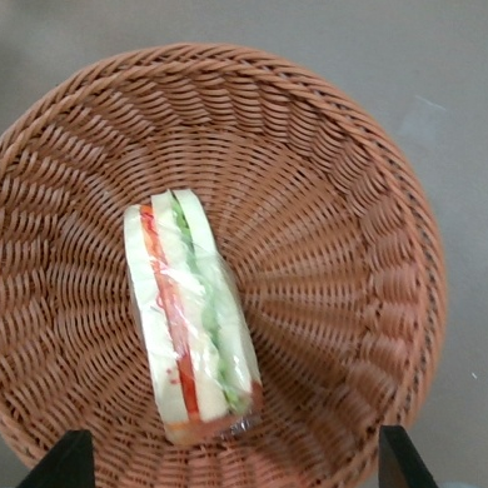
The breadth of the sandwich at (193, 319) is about 5.2cm.
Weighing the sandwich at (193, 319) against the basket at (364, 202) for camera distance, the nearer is the sandwich.
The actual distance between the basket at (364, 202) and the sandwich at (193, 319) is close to 13.4cm.
